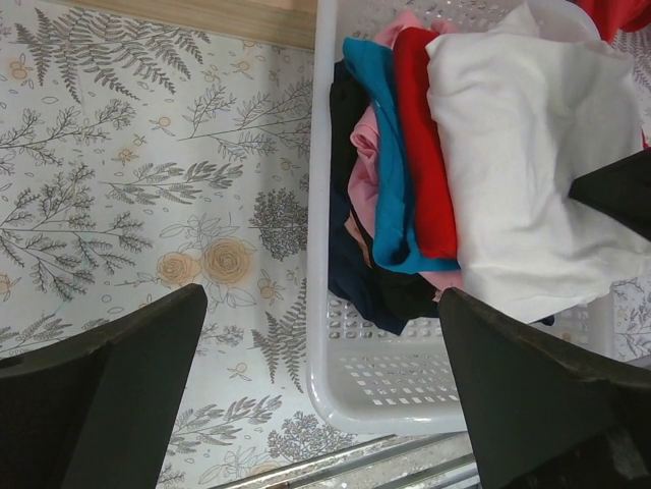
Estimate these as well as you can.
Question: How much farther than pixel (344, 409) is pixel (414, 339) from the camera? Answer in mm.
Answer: Pixel (414, 339) is farther by 133 mm.

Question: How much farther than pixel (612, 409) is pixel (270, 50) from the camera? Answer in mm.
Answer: Pixel (270, 50) is farther by 301 mm.

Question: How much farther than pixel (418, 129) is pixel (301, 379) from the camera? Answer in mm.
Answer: Pixel (301, 379) is farther by 105 mm.

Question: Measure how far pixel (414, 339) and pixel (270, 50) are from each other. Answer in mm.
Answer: Roughly 304 mm.

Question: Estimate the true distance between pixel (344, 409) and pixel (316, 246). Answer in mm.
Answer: The distance is about 105 mm.

